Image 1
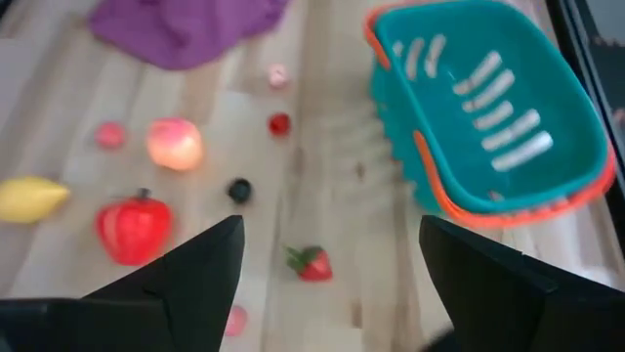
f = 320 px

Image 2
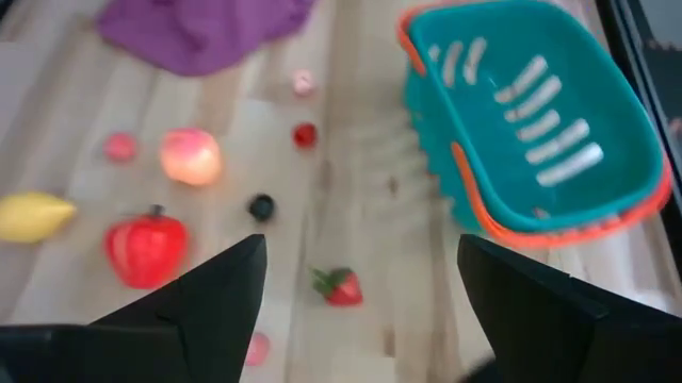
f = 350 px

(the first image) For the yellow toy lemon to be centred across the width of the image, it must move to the right.
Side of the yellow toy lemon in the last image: left.
